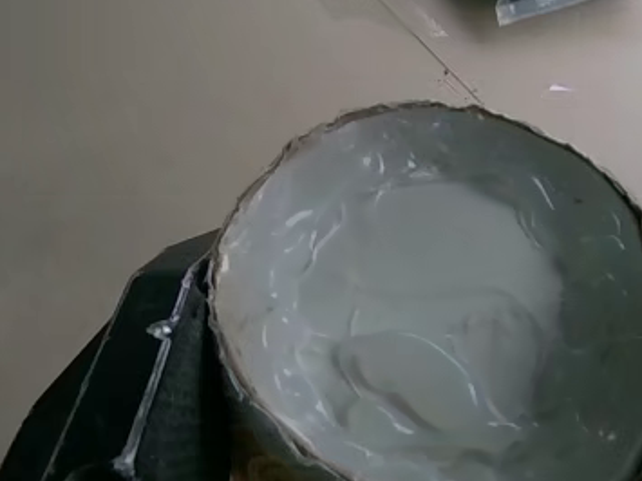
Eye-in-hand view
Prompt: distance from camera to point [304, 434] in mm?
Response: Approx. 73 millimeters.

Prompt: depth from camera for point [623, 114]
In mm, please.
Response: Approx. 379 millimeters.

Prompt: how far away is point [216, 288] from the camera in this shot
In mm, please.
Response: Approx. 81 millimeters.

Prompt: How far off is point [543, 282] from point [623, 114] in mm?
Response: Approx. 334 millimeters.

Prompt: ok so point [543, 282] and point [617, 37], which one is further away from the camera in this shot
Response: Point [617, 37].

Prompt: distance from camera to point [483, 331] in mm?
Response: Approx. 82 millimeters.

